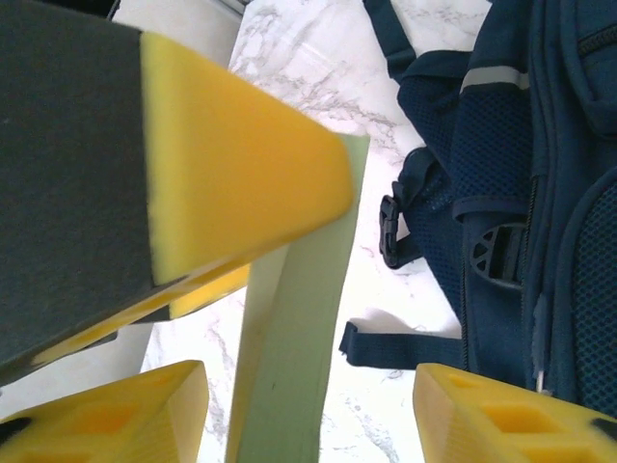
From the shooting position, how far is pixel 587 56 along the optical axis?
0.466 feet

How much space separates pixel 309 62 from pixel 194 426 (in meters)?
0.43

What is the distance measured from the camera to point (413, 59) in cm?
29.9

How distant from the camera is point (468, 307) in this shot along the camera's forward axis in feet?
0.58

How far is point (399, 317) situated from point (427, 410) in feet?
0.64

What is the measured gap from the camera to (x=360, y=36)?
38.1 centimetres

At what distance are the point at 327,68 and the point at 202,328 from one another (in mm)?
358

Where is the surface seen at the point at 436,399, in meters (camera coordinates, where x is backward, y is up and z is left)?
(-0.079, -0.035, -0.026)

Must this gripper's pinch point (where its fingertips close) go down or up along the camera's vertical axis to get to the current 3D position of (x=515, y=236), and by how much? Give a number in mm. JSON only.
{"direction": "up", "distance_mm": 33}

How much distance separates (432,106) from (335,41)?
0.753 ft

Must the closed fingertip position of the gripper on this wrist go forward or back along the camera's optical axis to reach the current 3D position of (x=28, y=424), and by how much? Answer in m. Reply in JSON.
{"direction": "back", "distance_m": 0.031}

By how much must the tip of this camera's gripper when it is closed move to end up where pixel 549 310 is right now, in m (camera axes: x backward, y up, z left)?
(-0.023, 0.011, -0.074)

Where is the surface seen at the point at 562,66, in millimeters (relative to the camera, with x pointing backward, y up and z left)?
(-154, 68, -104)

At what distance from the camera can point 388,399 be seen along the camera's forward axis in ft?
0.86

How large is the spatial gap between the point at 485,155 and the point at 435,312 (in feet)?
0.38

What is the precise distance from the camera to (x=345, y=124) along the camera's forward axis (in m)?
0.37

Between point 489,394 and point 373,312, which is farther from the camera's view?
point 373,312

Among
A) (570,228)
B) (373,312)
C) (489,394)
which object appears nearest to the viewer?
(489,394)

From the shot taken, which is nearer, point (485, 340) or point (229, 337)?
point (485, 340)

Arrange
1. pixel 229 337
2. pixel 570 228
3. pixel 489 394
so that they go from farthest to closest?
pixel 229 337
pixel 570 228
pixel 489 394

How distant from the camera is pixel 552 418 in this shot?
0.07 metres

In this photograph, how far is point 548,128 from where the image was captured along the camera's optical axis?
0.15m

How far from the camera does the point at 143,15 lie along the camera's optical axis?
55.3cm

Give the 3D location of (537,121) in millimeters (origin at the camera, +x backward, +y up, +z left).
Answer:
(-160, 47, -97)

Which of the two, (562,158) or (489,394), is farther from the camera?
(562,158)

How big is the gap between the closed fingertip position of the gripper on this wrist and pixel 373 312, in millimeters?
206

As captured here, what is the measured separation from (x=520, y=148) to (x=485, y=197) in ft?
0.09
